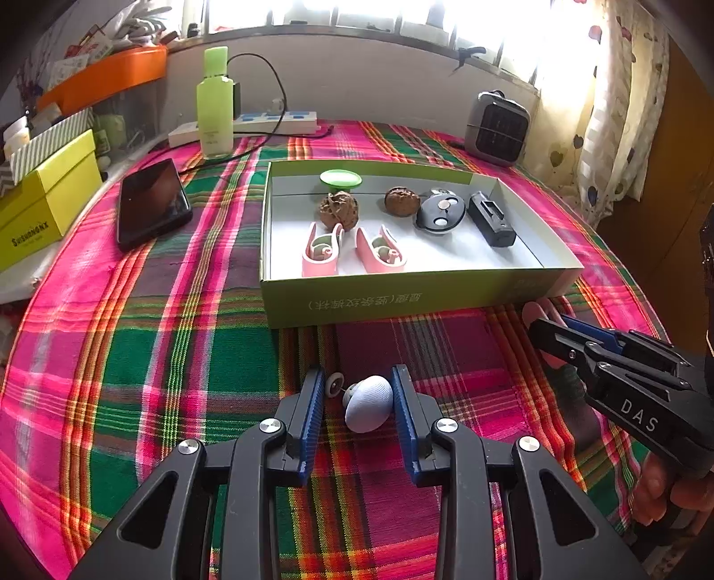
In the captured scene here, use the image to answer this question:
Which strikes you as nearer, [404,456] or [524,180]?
[404,456]

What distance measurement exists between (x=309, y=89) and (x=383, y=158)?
0.339m

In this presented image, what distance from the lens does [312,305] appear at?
5.10 inches

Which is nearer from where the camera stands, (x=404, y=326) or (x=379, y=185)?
(x=404, y=326)

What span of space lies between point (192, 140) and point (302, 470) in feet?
1.565

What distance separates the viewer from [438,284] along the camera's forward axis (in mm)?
138

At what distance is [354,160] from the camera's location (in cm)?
21.6

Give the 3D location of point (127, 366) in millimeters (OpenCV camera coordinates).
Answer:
(-128, 35, 111)

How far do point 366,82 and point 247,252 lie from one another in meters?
0.541

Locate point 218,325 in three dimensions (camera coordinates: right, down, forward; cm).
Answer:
(-7.7, 1.2, 13.8)

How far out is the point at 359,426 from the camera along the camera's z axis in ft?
0.338

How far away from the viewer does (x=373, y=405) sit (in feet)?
0.332

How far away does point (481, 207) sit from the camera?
231 mm

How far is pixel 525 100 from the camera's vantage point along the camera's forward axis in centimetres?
49.4

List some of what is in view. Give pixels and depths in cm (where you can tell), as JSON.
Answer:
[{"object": "small disc", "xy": [335, 385], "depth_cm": 12.3}, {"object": "green bottle", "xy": [215, 105], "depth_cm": 23.3}, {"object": "yellow box", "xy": [45, 210]}, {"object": "power strip", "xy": [268, 123], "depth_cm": 33.9}, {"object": "black phone", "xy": [152, 203], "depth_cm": 19.1}]

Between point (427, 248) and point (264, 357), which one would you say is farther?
point (427, 248)

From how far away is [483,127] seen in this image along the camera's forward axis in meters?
0.363

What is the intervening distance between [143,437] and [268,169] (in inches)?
7.83
